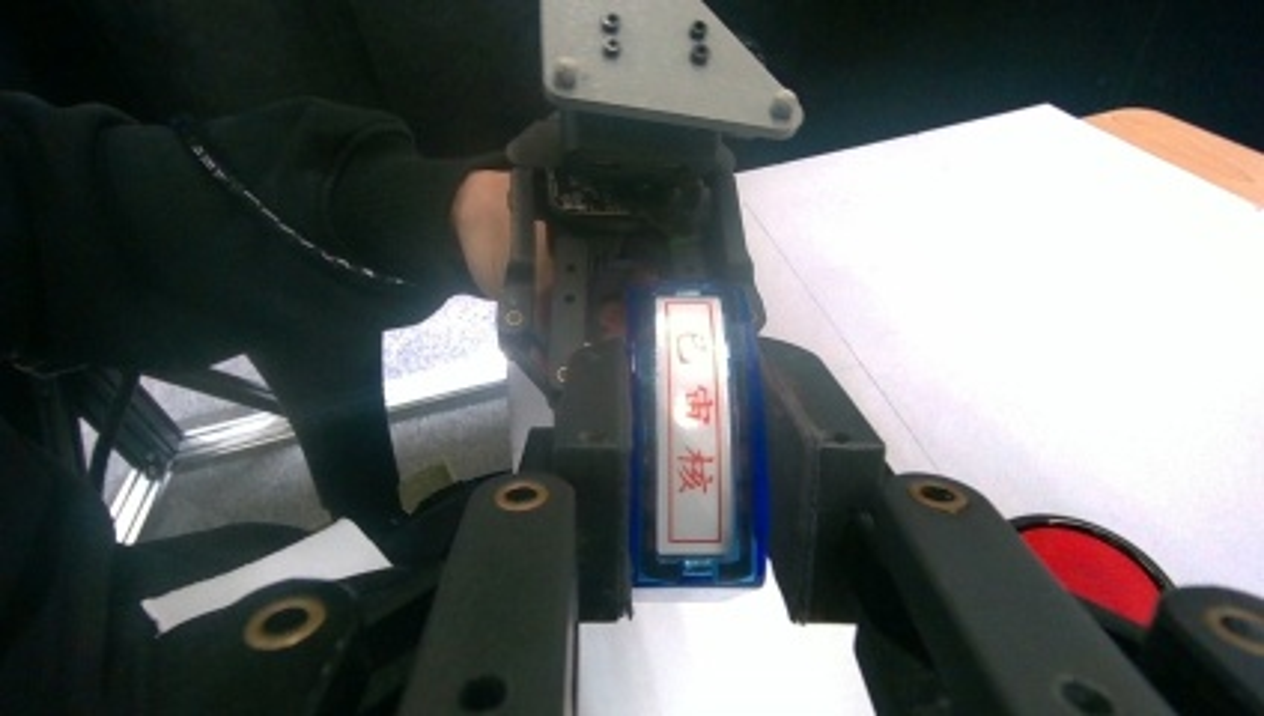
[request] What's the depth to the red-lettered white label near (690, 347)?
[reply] 8.8 centimeters
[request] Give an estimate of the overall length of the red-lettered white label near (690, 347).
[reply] 3.4 centimeters
